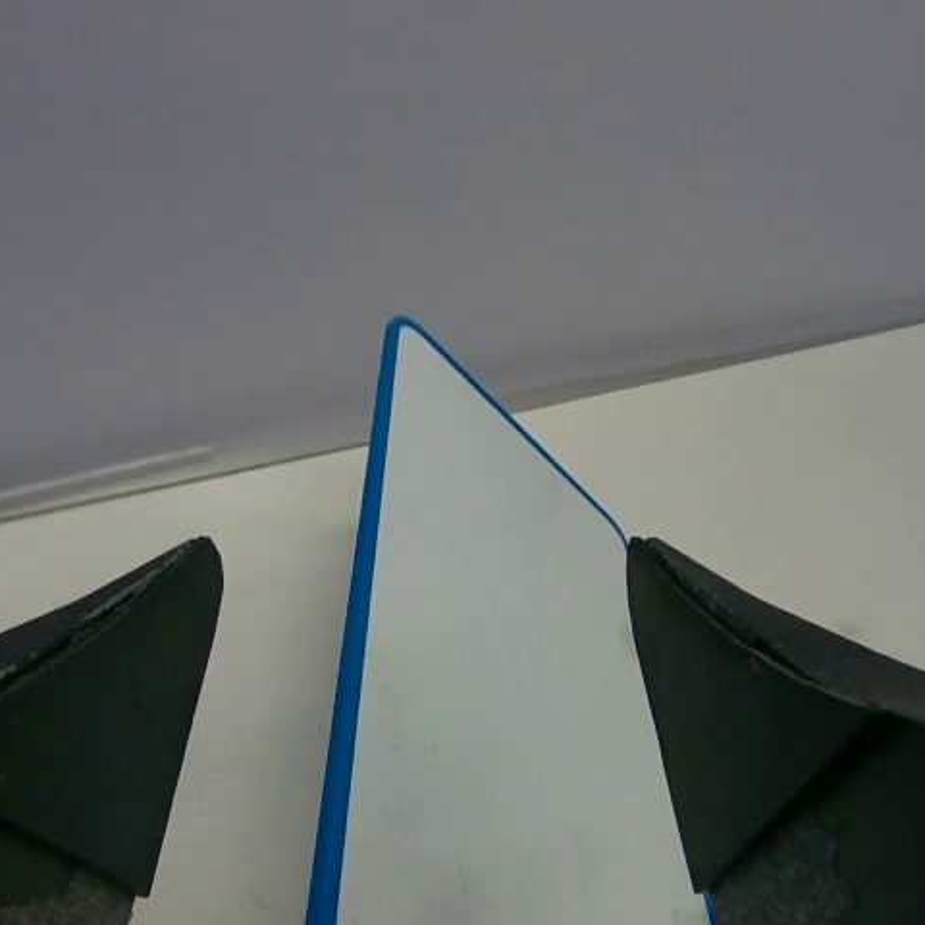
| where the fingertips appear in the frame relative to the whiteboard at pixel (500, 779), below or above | above |
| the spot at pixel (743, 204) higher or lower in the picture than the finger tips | higher |
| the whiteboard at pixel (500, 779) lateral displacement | right 2.1 cm |
